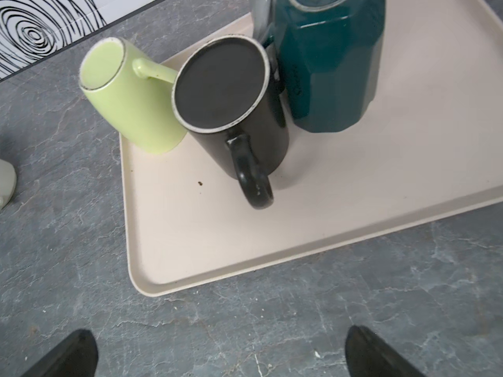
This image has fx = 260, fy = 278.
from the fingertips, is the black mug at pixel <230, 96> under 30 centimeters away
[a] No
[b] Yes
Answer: [b] Yes
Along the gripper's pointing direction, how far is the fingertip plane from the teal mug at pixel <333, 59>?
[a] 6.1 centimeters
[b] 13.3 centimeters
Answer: [b] 13.3 centimeters
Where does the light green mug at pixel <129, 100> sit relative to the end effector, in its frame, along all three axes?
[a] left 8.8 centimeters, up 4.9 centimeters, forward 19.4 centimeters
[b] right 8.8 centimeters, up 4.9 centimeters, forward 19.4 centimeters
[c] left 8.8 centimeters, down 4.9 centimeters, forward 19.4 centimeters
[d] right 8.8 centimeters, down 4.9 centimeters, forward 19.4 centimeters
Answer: [a] left 8.8 centimeters, up 4.9 centimeters, forward 19.4 centimeters
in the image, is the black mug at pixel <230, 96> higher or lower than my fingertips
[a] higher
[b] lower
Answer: [a] higher
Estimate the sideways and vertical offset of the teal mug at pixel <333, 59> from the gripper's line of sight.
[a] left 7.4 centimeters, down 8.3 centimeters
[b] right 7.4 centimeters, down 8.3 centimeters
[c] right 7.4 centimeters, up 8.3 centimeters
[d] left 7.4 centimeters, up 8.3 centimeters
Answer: [c] right 7.4 centimeters, up 8.3 centimeters
